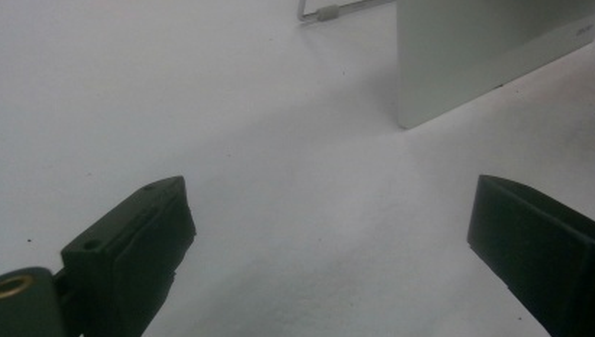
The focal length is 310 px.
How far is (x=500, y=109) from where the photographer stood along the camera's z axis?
199 mm

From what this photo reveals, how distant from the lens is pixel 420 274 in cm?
12.9

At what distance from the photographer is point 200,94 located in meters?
0.20

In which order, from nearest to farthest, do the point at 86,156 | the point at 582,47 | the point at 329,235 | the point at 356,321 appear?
the point at 356,321 → the point at 329,235 → the point at 86,156 → the point at 582,47

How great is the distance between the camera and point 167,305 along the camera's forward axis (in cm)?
11.9

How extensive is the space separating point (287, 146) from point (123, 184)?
0.280ft

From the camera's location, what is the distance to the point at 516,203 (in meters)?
0.06

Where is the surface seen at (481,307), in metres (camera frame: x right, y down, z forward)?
(0.072, 0.054, 0.121)

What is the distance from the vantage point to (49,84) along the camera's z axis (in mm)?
207

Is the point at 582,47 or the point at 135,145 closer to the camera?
the point at 135,145

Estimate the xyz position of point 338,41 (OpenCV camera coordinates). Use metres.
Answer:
(0.033, -0.103, 0.252)

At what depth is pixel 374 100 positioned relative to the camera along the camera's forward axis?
202mm

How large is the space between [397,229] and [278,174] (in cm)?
6.3

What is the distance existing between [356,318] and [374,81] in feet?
0.51

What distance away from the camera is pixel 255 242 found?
137 mm

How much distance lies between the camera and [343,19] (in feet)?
0.91

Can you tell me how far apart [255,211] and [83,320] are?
0.292ft

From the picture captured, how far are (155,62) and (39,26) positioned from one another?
121mm

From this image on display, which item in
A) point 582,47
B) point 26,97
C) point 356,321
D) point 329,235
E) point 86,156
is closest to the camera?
point 356,321

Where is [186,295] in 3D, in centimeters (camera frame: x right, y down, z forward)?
(-4.3, 5.0, 12.1)

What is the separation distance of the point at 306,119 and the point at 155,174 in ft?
0.29

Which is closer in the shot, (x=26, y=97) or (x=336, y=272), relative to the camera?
(x=336, y=272)
